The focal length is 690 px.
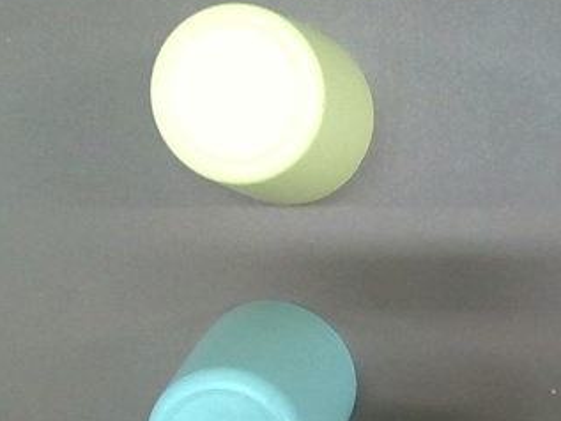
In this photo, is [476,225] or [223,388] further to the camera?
[476,225]

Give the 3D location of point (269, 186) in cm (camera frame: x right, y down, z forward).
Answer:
(-0.3, -0.8, 24.1)

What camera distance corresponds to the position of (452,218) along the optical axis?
295 mm

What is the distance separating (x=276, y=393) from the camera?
0.230 metres

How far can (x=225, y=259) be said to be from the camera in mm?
317

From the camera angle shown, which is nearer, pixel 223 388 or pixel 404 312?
pixel 223 388

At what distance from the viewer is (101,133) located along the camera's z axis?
0.325 m

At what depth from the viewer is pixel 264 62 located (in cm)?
22.3

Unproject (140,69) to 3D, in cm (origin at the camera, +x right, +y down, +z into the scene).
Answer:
(-5.9, -6.0, 32.0)

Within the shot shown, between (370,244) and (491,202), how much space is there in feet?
0.184

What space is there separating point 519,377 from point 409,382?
5.0cm

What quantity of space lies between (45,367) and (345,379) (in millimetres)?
144

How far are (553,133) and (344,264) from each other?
0.352 feet

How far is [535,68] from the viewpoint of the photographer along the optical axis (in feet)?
0.935

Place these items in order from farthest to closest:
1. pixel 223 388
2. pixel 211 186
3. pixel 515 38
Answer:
pixel 211 186 → pixel 515 38 → pixel 223 388

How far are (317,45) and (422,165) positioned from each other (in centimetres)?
8.3

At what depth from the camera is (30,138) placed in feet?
1.087

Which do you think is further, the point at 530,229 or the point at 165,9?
the point at 165,9

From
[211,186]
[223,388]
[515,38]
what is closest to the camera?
[223,388]

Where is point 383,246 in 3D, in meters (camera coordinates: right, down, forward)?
(0.046, 0.016, 0.302)

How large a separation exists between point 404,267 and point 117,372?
0.142 meters

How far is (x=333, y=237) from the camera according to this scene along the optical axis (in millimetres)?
306

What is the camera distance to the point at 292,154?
0.226 metres
